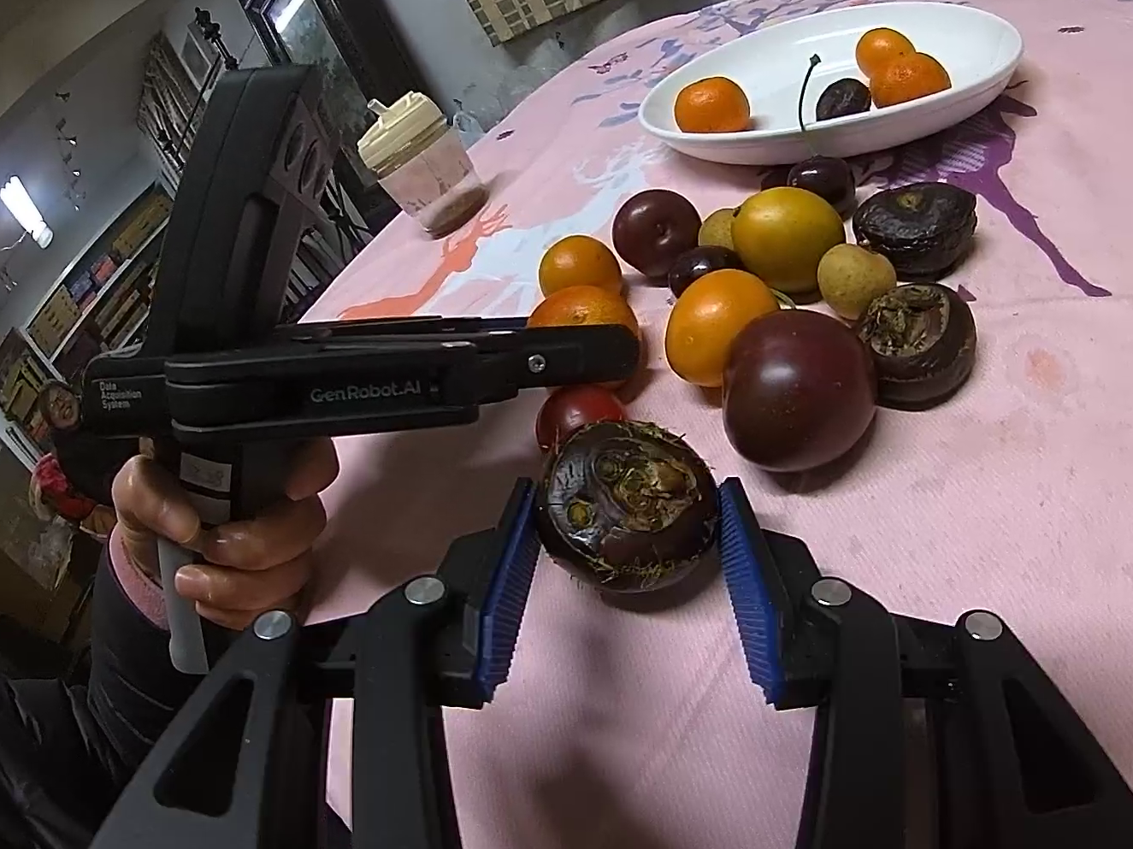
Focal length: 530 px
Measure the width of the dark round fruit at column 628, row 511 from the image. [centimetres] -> About 3.9 centimetres.
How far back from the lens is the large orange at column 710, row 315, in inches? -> About 5.9 inches.
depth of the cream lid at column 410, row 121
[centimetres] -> About 37.6 centimetres.
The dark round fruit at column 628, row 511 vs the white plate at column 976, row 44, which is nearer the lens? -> The dark round fruit.
